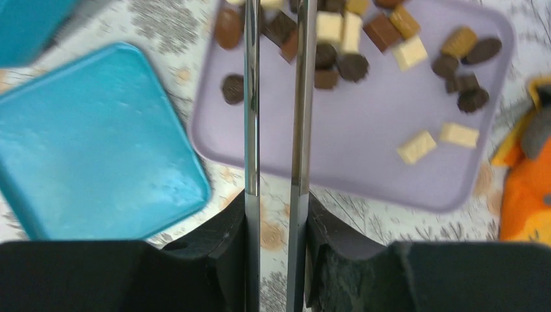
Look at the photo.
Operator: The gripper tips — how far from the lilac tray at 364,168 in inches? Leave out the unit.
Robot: 7.0
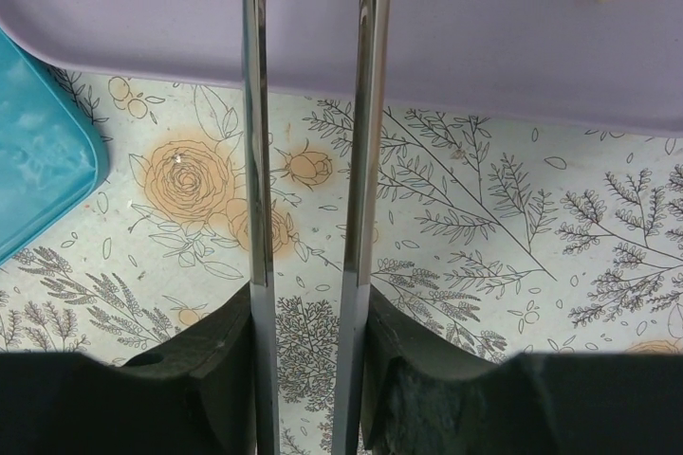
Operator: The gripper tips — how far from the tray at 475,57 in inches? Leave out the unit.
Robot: 4.4
